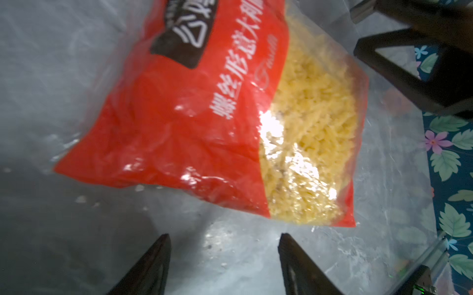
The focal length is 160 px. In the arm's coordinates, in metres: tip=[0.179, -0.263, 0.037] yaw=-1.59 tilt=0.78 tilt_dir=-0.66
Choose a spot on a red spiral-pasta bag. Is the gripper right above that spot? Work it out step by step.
Red spiral-pasta bag: at (204, 115)
Spot straight below the gripper: (205, 230)
Gap right in the image ~ -0.019 m
Gap up in the image ~ 0.065 m
Image right, in the arm's axes = (cos(yaw), sin(yaw)) = (cos(-1.59), sin(-1.59)) = (-0.019, -1.000)
Image up, in the arm's axes = (-sin(yaw), cos(yaw)) = (1.000, -0.019)
Move = gap right * image right + gap up * image up = -0.019 * (-0.019, -1.000) + 0.065 * (1.000, -0.019) = (0.065, 0.018) m
Goal = tip + move = (0.179, -0.263) + (0.065, 0.018) = (0.244, -0.245) m
Length of the move = sqrt(0.065**2 + 0.018**2) = 0.067 m
Lined up (within 0.02 m)? 0.067 >= 0.02, so no
